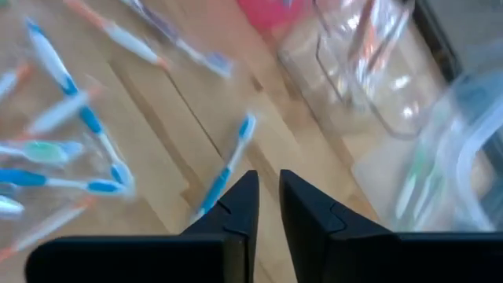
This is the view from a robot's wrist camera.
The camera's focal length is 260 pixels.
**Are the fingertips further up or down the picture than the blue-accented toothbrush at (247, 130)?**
down

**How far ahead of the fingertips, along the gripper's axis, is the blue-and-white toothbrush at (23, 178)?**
9.2 centimetres

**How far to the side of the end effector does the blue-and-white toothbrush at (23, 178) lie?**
20.1 centimetres left

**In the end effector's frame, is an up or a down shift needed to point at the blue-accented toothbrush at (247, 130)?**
down

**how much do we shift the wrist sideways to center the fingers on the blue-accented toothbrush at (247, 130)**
1.4 centimetres left

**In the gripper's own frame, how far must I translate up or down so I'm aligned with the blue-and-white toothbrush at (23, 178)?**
5.0 centimetres down

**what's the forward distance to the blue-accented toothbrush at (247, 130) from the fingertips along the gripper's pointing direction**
17.9 centimetres

